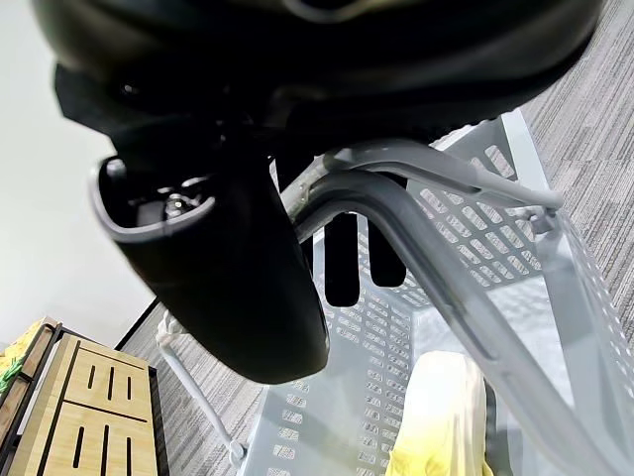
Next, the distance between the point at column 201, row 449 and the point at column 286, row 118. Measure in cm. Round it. Around 147 cm
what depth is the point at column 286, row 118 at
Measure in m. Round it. Around 0.05 m
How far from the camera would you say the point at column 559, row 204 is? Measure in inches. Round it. Around 6 in
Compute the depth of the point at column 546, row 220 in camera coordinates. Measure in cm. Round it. Around 16 cm
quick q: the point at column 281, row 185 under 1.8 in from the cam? Nope
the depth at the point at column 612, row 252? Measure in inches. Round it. Around 25 in
